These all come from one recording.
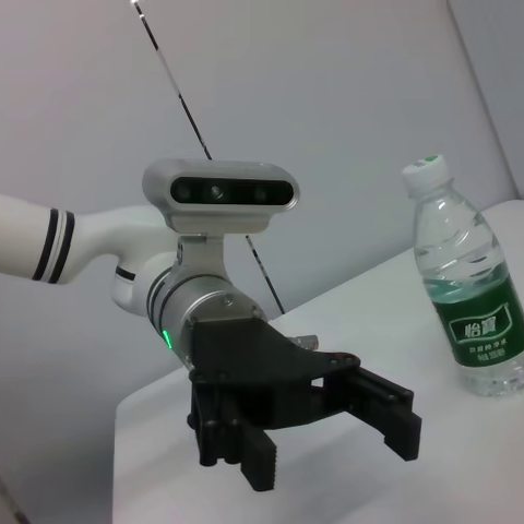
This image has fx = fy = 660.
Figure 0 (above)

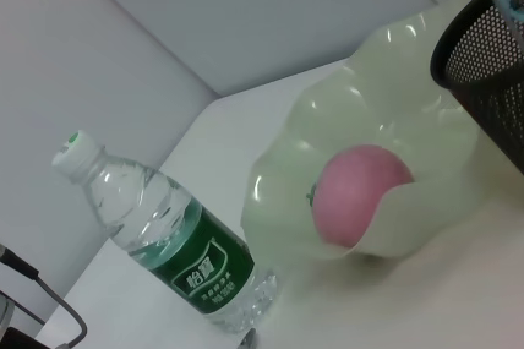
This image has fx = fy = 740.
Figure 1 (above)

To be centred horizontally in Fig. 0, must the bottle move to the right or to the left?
left
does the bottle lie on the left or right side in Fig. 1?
left
